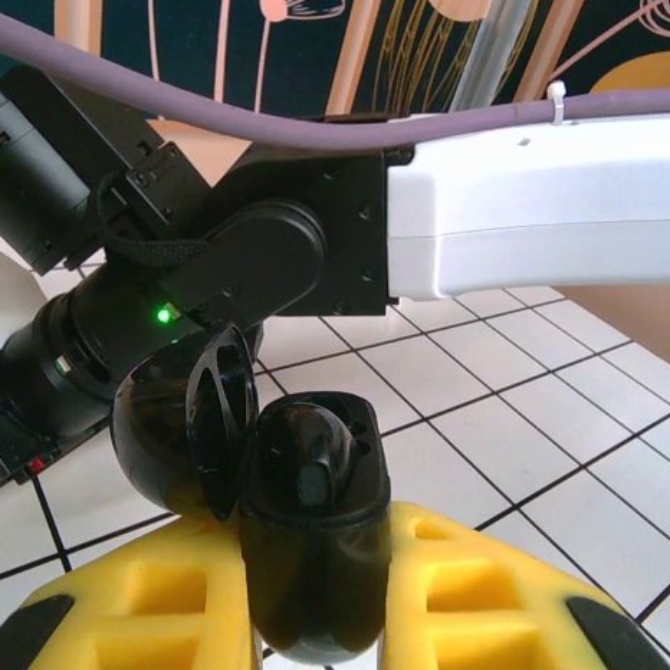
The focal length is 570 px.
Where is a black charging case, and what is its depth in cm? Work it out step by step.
Location: (312, 526)
Opposite edges: (239, 527), (390, 527)
Span in pixels = 390 - 239 = 151 px
Actual span ~ 1.9 cm
Depth = focal length * actual span / span in pixels = 570 * 1.9 / 151 = 7.2 cm
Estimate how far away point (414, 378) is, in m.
0.53
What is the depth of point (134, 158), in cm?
20.6
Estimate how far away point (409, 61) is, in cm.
79.7
